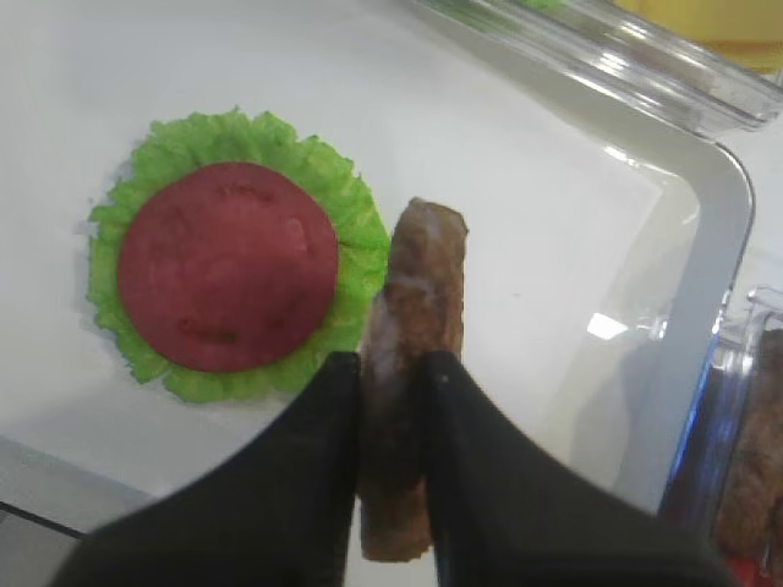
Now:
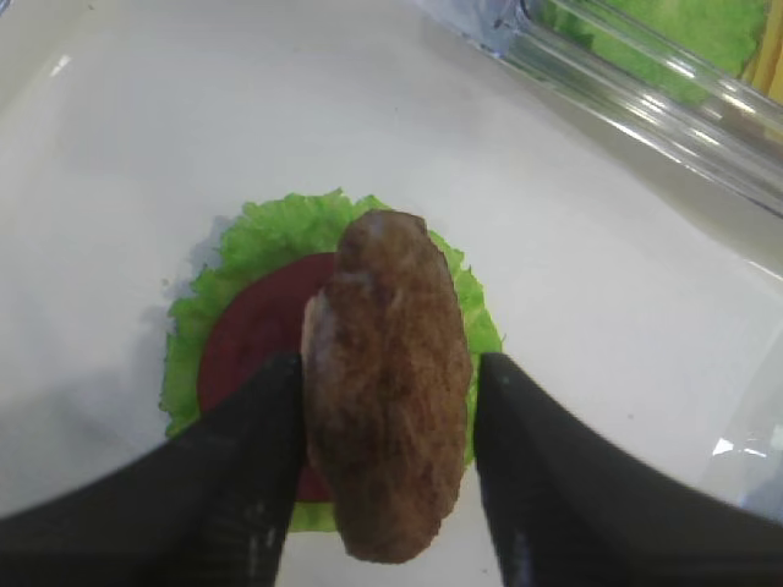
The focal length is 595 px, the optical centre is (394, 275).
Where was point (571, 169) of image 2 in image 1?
[455, 82]
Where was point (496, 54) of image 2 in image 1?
out of view
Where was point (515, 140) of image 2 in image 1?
[402, 58]
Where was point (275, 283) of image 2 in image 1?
[180, 189]
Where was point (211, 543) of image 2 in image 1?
on the gripper
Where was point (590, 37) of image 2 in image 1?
out of view
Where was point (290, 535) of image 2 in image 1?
[217, 408]
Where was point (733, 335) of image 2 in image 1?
[607, 224]
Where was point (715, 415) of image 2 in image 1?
[591, 294]
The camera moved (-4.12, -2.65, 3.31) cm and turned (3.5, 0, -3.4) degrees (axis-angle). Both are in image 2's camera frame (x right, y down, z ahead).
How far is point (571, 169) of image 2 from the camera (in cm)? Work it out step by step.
Same point in image 1: (455, 82)
Lens distortion: small
Corrected for the turn = (455, 82) rotated by (-3.5, 0, 3.4) degrees = (464, 125)
Shift in x = 464 - 571 = -107 px
Pixels from centre = 464 - 394 = 70 px
Depth = (focal length * move right - pixels from centre * move ahead) / shift = (595 * (-4.12) - 70 * 3.31) / (-107) = (-2451.4 - 231.7) / (-107) = -2683.1 / (-107) = 25.1 cm
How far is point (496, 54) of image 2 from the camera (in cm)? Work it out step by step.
Same point in image 1: out of view, so can't triangulate
Depth by eye: about 23.9 cm
